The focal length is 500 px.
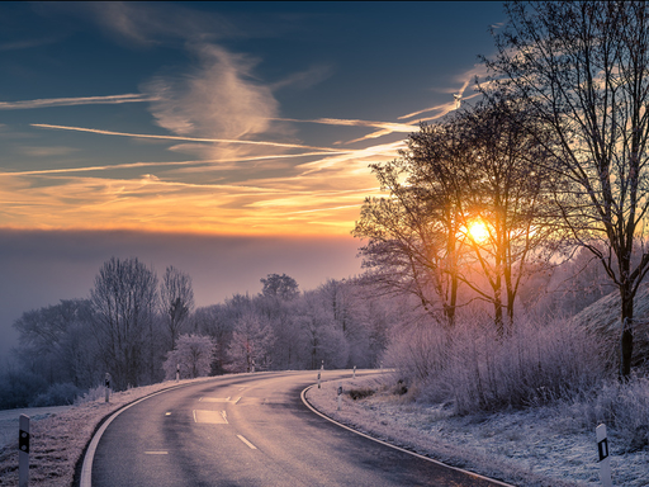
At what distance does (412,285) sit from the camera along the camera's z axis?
1087 inches

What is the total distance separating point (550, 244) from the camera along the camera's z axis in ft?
47.7

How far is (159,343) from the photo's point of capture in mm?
70881

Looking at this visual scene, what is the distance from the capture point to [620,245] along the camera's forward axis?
1300cm

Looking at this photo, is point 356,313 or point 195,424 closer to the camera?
point 195,424

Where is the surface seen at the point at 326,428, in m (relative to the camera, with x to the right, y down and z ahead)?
(0.07, 5.70, 15.59)

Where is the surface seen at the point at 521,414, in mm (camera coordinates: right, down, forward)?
(5713, 4937, 14320)

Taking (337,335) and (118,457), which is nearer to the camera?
(118,457)

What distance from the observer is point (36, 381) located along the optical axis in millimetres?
72716

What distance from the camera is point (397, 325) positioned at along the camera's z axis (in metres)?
28.4

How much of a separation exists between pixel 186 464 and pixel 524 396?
9.98m

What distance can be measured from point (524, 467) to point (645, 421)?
2.64m

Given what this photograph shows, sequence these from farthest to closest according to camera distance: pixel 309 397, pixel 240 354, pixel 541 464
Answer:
1. pixel 240 354
2. pixel 309 397
3. pixel 541 464

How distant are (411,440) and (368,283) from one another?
47.9ft

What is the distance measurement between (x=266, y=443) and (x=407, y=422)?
6070mm

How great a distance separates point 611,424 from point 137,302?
55.2 metres

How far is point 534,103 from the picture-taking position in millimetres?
14286

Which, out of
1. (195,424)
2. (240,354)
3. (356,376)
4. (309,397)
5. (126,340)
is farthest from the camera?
(240,354)

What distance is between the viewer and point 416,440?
42.8 ft

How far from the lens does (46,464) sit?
399 inches

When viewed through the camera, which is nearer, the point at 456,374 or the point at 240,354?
the point at 456,374

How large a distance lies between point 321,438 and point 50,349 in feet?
265

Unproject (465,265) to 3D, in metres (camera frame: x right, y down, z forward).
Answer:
(6.85, 1.07, 24.07)
